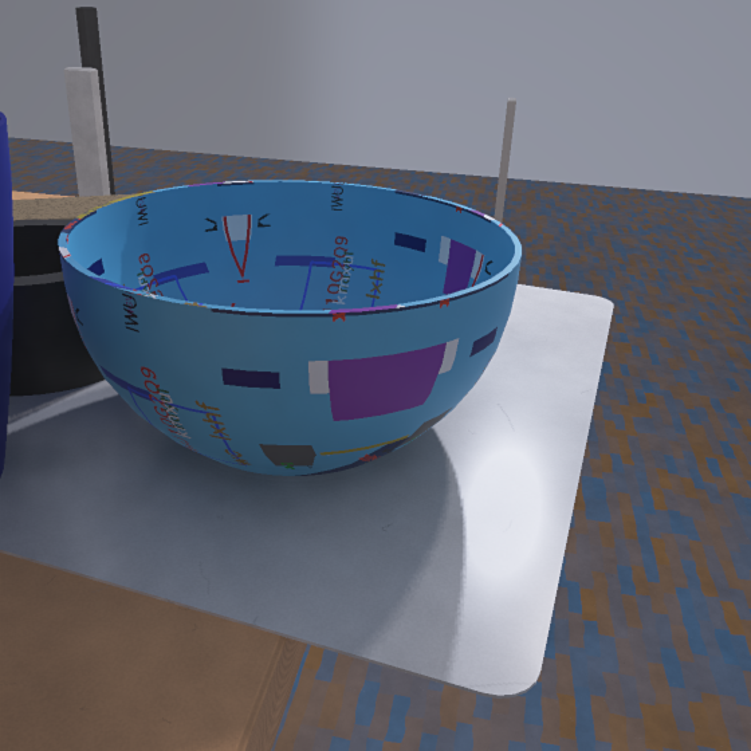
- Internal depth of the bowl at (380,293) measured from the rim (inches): 3
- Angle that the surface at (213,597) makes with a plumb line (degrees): 90
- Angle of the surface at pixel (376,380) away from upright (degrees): 10
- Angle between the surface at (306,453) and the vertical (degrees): 35
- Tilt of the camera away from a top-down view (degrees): 64
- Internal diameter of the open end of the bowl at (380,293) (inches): 6
